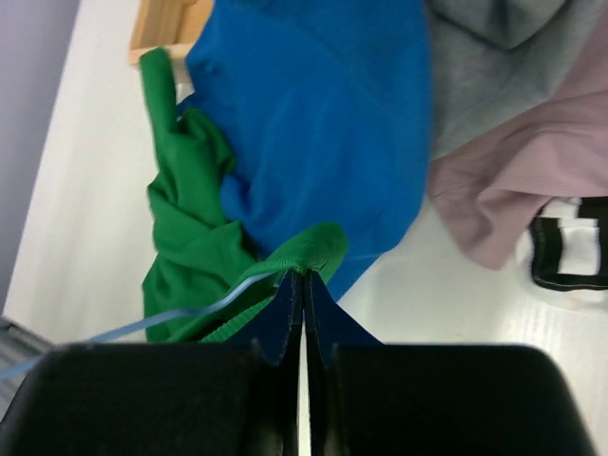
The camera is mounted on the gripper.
1. If you measured from the camera, how much farther would pixel (174,307) be than pixel (373,237)? Answer in a sentence.
Relative to pixel (373,237), pixel (174,307) is further back by 9.1 centimeters.
2. How far from the camera would you say pixel (230,96) is? Answer in a sentence.
The camera's distance to pixel (230,96) comes out to 35.7 centimeters.
3. Tell me the distance between the camera and pixel (420,162). Answer in a sentence.
From where the picture was taken, pixel (420,162) is about 20.2 centimeters away.
4. Estimate the camera's range to pixel (82,289). Answer in a sentence.
Along the camera's viewing axis, pixel (82,289) is 47.8 centimeters out.
5. camera to pixel (174,26) distance pls
Answer in a sentence.
Pixel (174,26) sits 44.0 centimeters from the camera.
6. Estimate how far from the lens pixel (563,144) is. Answer in a sentence.
From the lens, pixel (563,144) is about 22.8 centimeters away.
7. Could you work out the distance between pixel (174,26) and pixel (230,96)? Answer in a sentence.
Pixel (174,26) and pixel (230,96) are 16.6 centimeters apart.
